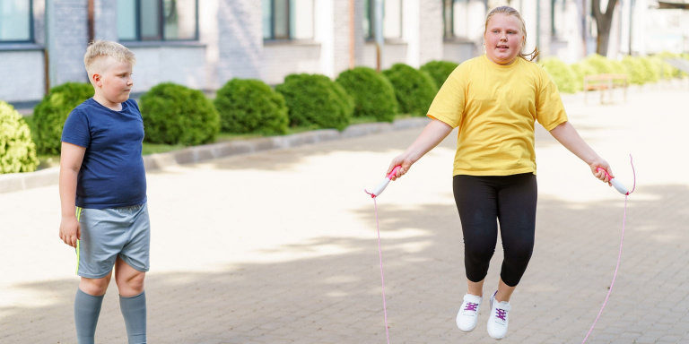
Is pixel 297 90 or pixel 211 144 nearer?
pixel 211 144

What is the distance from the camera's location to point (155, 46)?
2111 cm

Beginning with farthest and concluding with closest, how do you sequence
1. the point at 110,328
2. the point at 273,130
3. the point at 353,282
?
the point at 273,130 > the point at 353,282 > the point at 110,328

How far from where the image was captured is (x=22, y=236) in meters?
9.19

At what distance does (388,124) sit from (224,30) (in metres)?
4.41

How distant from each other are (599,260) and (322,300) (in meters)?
2.59

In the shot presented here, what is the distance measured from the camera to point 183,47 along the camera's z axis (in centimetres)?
2183

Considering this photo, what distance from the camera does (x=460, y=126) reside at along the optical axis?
5.27 metres

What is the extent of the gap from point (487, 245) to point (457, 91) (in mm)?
802

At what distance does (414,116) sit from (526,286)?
1591cm

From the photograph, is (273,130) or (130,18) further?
(130,18)

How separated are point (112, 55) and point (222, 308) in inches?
93.9

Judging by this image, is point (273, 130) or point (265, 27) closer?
point (273, 130)

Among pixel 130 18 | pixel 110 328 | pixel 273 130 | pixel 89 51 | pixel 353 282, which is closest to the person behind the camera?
pixel 89 51

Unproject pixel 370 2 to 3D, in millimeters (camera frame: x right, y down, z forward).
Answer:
(733, -4875, 29344)

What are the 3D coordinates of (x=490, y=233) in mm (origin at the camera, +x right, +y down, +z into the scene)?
(747, 315, 5242)

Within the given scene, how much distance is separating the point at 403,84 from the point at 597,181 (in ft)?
33.6

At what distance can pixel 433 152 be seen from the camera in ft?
54.0

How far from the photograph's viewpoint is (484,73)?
514 cm

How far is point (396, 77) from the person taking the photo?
2273 centimetres

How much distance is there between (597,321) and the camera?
6258 millimetres

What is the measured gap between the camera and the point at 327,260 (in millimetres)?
8188

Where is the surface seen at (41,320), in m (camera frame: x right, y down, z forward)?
(-1.87, 0.92, 6.31)
